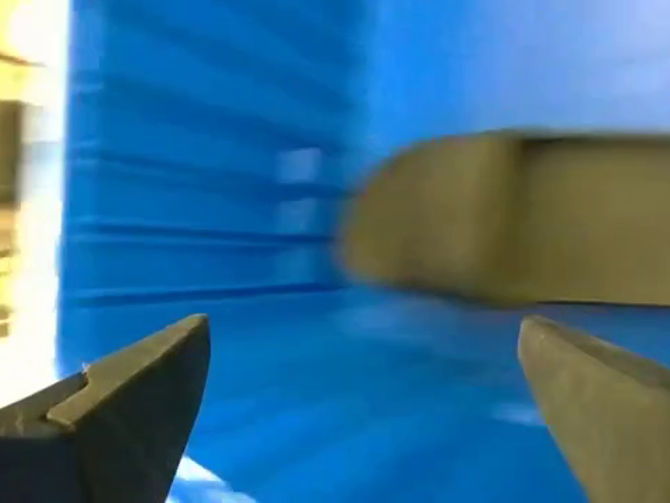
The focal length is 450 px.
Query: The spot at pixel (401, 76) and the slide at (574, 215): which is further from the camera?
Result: My answer is the spot at pixel (401, 76).
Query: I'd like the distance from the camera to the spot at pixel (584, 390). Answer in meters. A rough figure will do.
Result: 0.08 meters, roughly.
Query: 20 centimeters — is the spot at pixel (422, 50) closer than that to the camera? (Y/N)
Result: N
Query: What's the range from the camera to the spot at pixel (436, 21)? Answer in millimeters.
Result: 289 millimeters or so.
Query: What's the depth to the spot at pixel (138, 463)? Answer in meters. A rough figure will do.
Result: Looks like 0.07 meters.
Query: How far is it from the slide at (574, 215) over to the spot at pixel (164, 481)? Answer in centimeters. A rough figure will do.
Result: That's roughly 21 centimeters.
